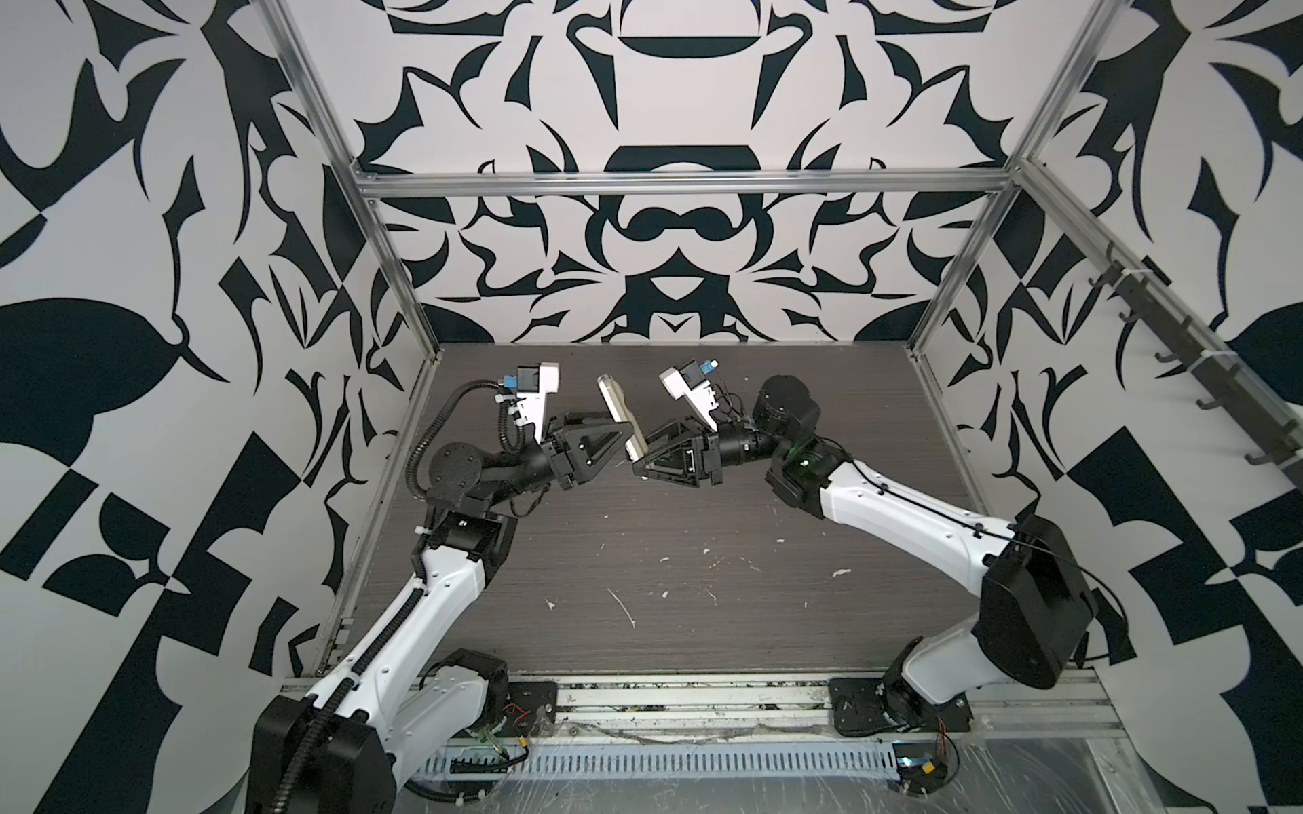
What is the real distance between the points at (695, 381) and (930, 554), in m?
0.302
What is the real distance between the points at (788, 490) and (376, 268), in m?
0.940
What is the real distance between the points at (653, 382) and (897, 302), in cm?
82.2
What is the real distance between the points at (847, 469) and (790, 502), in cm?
7.7
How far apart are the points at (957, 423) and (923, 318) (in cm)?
26.0
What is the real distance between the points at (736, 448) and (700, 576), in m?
0.357
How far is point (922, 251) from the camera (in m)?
1.085
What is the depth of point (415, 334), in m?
1.192
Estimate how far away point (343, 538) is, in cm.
94.0
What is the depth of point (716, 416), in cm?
64.8
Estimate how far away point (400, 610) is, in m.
0.484
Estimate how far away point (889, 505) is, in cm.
53.3
